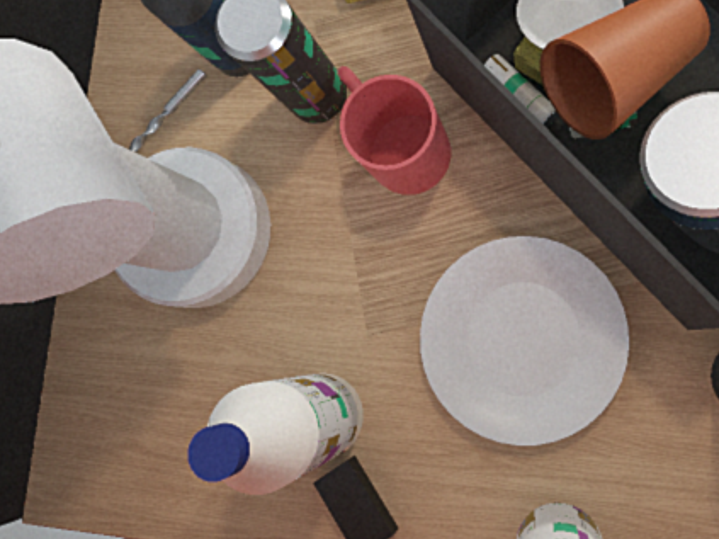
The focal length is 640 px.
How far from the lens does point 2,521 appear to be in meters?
0.623

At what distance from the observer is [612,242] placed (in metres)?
0.451

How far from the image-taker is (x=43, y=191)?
34.5 centimetres

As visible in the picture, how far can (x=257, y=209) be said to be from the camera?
0.540 metres

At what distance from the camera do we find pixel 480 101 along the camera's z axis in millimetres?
476

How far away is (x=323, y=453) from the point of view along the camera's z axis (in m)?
0.443

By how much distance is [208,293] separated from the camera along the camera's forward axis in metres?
0.537
